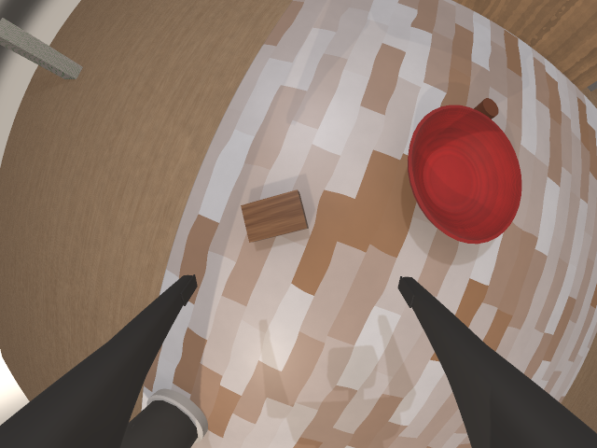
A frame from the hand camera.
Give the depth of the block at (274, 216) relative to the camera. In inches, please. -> Somewhere near 8.5 in.
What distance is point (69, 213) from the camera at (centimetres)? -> Its depth is about 123.8 cm.
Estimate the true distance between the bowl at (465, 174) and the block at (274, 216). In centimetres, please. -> Just about 19.4 cm.
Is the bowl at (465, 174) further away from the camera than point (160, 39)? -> No.
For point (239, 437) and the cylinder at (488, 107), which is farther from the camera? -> Point (239, 437) is more distant.
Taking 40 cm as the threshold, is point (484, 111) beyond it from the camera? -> No.
